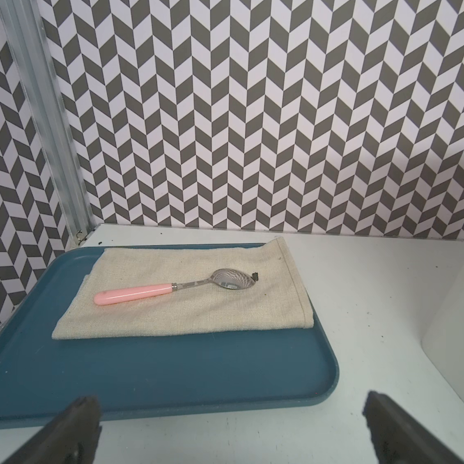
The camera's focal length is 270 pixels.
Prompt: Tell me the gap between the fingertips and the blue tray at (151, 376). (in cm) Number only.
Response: 17.2

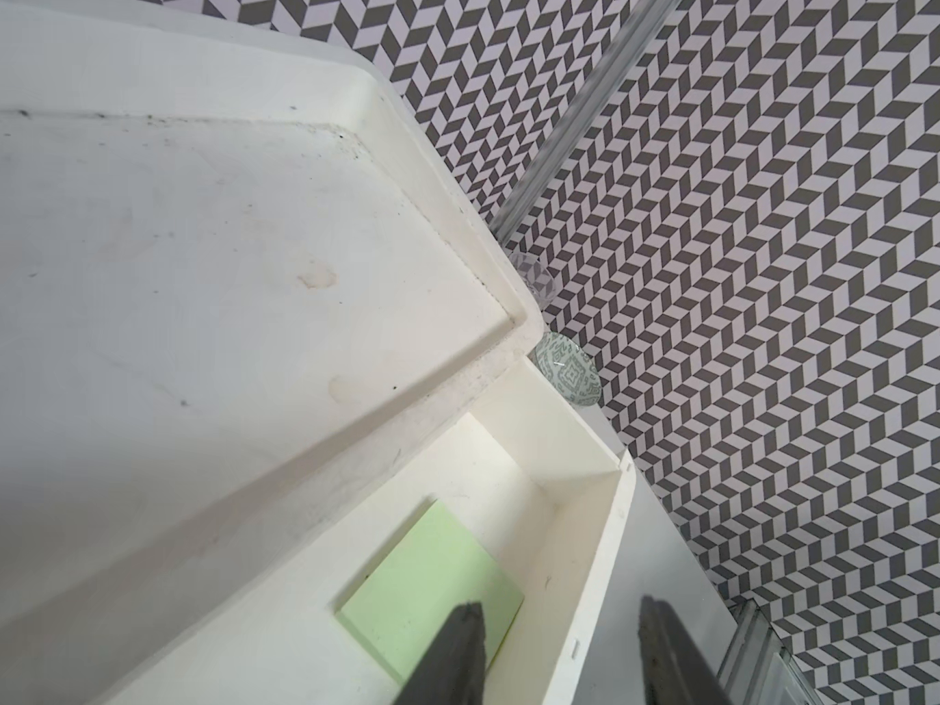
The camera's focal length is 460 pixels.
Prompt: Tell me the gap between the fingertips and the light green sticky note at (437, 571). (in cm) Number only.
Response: 17.0

